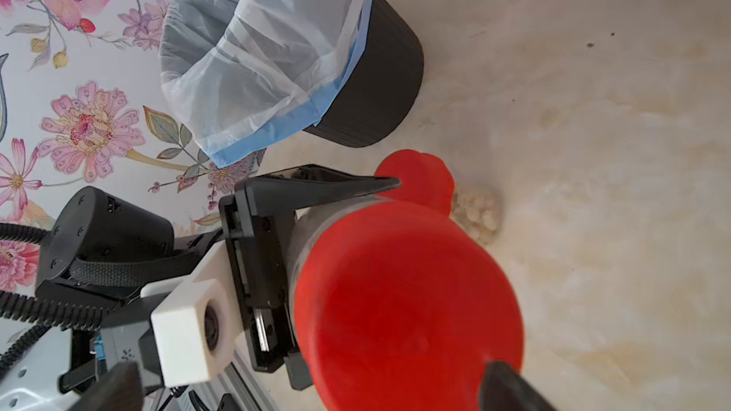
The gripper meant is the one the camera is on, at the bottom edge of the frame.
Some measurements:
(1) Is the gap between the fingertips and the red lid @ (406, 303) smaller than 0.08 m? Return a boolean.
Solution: True
